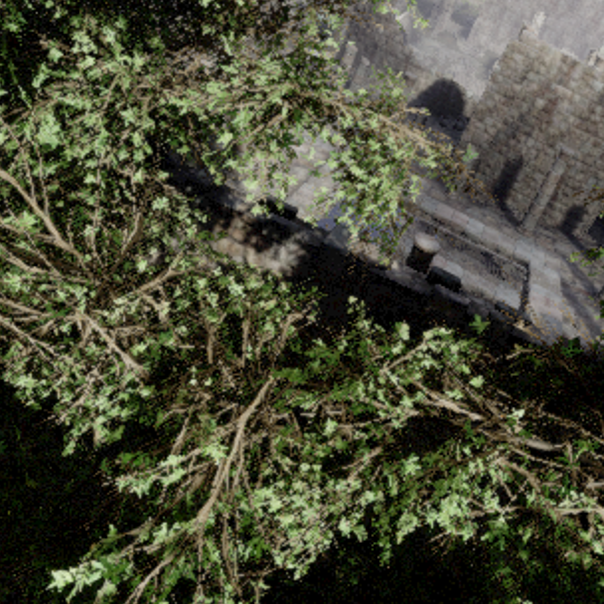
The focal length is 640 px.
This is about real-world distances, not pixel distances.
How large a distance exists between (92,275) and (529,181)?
2617cm

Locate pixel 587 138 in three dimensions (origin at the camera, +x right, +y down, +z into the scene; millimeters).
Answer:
(12410, -7145, 25933)

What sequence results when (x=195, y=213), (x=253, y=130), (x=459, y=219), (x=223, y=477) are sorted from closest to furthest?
(x=223, y=477), (x=253, y=130), (x=195, y=213), (x=459, y=219)

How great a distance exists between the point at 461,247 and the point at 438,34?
5546 centimetres

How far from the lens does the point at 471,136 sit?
27418mm

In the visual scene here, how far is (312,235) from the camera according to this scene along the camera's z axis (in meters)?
10.7

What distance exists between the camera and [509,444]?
14.2 feet

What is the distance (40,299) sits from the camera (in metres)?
4.93

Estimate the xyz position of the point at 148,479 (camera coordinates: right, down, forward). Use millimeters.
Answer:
(-761, 903, 3445)

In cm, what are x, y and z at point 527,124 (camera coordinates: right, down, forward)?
(992, -783, 2654)

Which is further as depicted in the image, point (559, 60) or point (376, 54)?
point (376, 54)

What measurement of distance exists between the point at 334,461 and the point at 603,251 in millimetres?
3554

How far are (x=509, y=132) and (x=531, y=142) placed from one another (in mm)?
1069

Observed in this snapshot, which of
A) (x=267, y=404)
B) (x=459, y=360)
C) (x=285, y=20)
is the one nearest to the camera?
(x=267, y=404)

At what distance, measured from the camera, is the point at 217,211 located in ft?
35.3

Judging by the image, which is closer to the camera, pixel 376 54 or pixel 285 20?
pixel 285 20

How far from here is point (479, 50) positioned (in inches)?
2707

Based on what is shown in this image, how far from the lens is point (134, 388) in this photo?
5.08 meters

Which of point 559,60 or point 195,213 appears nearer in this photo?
point 195,213

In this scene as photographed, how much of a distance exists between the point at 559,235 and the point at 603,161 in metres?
3.72

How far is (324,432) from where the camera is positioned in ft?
13.8

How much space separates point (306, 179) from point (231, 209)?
43.7 ft

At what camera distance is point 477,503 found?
3862 mm
